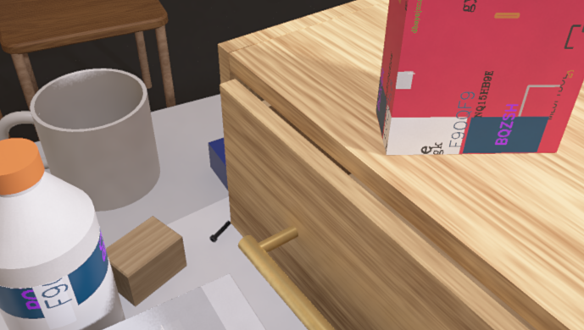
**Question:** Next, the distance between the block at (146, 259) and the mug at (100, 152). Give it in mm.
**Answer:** 100 mm.

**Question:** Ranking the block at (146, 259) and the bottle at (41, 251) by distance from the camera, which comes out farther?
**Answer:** The block.

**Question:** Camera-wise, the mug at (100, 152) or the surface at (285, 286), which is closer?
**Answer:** The surface at (285, 286).

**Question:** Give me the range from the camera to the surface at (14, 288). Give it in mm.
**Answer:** 322 mm.

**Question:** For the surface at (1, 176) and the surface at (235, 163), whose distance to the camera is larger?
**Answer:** The surface at (235, 163).

